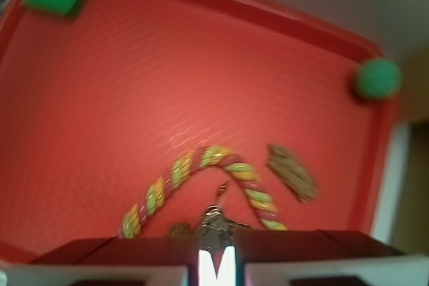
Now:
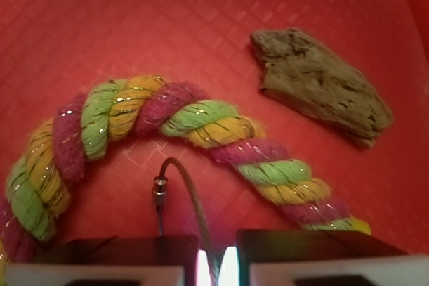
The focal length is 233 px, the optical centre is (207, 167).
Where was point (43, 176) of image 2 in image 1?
[185, 170]
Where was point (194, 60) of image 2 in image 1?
[245, 143]
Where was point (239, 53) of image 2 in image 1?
[263, 146]
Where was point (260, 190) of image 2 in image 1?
[250, 201]
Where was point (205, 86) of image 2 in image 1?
[245, 155]
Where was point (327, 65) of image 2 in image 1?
[292, 165]
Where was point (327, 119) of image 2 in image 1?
[288, 184]
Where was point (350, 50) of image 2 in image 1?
[314, 159]
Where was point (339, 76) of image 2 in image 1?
[296, 171]
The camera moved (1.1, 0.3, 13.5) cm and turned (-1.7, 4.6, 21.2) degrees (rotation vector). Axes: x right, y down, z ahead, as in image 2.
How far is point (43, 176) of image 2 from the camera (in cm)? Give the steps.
Same point in image 1: (185, 170)
Lens distortion: too large to triangulate
Estimated depth ≈ 6.1 cm
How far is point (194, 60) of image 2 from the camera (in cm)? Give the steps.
Same point in image 1: (245, 143)
Lens distortion: small
With the camera's turn undone = (245, 143) rotated by (1.7, -4.6, -21.2) degrees = (214, 128)
Disparity in y = 128 − 60 = 68 px
Pixels from centre = 128 − 167 = -39 px
Depth = (focal length × move down − pixels from centre × move ahead) ÷ disparity = (233 × 0.3 − (-39) × 13.5) ÷ 68 = (69.9 − (-526.5)) ÷ 68 = 596.4 ÷ 68 = 8.8 cm
